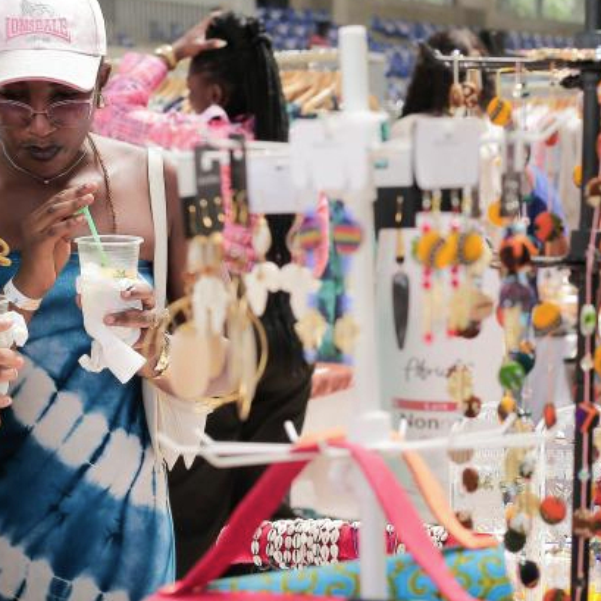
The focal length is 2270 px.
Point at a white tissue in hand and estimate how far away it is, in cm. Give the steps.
Pixel: (106, 335)
Edge pixels: (99, 276), (121, 382)
Apparent size = √((121 − 99)² + (382 − 276)²) = 108 px
True size ≈ 13.0 cm
Distance = focal length × true size / apparent size = 2270 × 13.0 / 108 = 273.2 cm
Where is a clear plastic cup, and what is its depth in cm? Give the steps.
Pixel: (108, 278)
Edge pixels: (108, 235), (116, 335)
Apparent size = √((116 − 108)² + (335 − 235)²) = 100 px
True size ≈ 11.9 cm
Distance = focal length × true size / apparent size = 2270 × 11.9 / 100 = 270.1 cm
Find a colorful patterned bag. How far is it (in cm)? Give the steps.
Pixel: (400, 576)
Edge pixels: (206, 588), (506, 576)
Apparent size = √((506 − 206)² + (588 − 576)²) = 300 px
True size ≈ 29.5 cm
Distance = focal length × true size / apparent size = 2270 × 29.5 / 300 = 223.2 cm
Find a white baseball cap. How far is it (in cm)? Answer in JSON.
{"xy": [40, 30], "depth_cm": 277.9}
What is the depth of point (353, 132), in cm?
214.5
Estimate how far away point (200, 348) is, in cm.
219.5
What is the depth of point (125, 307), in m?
2.720
